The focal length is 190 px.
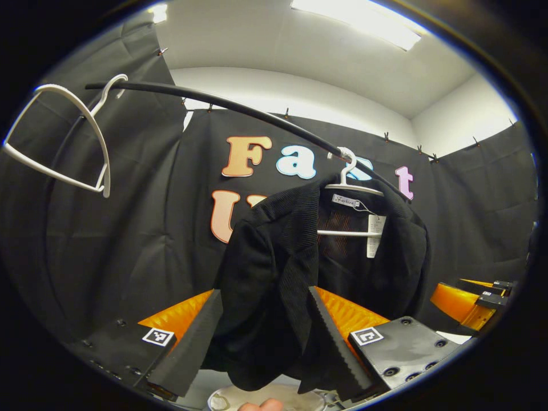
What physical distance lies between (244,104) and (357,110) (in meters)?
1.864

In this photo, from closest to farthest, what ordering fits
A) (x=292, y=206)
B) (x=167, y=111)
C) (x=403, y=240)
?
(x=403, y=240) → (x=292, y=206) → (x=167, y=111)

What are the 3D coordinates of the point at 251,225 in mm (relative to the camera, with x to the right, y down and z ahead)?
(-38, 38, 303)

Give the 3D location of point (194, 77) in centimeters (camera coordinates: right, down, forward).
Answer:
(-84.6, -162.0, 140.1)

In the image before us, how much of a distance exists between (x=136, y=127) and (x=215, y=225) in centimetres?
72.7

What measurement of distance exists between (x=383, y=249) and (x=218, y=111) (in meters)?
1.414

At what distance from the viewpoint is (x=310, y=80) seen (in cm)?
167.2

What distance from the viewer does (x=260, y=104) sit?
4.579 ft

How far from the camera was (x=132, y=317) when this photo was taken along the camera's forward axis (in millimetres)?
519

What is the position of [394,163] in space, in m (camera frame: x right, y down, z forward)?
(0.785, -0.309, 0.968)

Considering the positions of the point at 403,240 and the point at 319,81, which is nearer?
the point at 403,240

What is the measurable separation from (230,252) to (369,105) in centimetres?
219.4

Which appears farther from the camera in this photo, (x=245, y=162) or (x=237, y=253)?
(x=245, y=162)

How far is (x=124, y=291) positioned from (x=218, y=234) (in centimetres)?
62.3

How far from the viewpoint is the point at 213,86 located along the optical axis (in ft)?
4.588

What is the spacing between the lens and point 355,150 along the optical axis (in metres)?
1.094

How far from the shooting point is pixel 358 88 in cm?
161.4

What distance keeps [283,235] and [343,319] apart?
21.9 centimetres

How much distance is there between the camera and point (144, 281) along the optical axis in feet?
2.283

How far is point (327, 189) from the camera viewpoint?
33.7 centimetres

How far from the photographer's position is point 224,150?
1.068m

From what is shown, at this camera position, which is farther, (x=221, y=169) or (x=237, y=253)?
(x=221, y=169)

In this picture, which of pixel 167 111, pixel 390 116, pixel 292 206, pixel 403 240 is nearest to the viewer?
pixel 403 240
